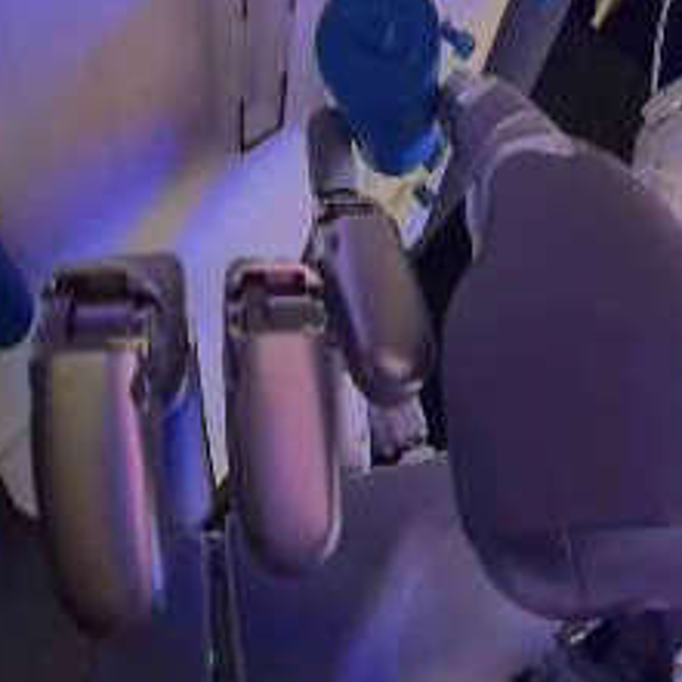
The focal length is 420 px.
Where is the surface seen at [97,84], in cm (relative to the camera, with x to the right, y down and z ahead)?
(-6.1, -4.4, 8.5)

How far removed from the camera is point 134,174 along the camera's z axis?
0.111 meters

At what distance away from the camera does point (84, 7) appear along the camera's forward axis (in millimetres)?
71

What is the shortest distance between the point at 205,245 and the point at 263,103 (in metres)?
0.056

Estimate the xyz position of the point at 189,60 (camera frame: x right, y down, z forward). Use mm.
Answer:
(-45, -59, 101)

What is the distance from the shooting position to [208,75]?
0.359 ft

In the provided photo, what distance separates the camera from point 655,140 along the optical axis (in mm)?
238

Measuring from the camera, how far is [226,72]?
113 millimetres

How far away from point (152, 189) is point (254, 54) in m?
0.046

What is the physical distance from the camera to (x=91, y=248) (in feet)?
0.372

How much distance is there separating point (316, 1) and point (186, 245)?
0.083 meters

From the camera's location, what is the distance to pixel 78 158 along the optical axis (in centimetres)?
9.3

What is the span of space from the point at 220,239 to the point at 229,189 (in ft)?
0.064

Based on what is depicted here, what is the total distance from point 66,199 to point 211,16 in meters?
0.055

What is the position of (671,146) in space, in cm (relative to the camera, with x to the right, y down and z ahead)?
(24.3, -10.7, 22.6)

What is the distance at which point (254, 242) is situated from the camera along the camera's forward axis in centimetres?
18.4

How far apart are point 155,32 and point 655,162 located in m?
0.320

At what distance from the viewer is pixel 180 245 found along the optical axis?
0.146 metres
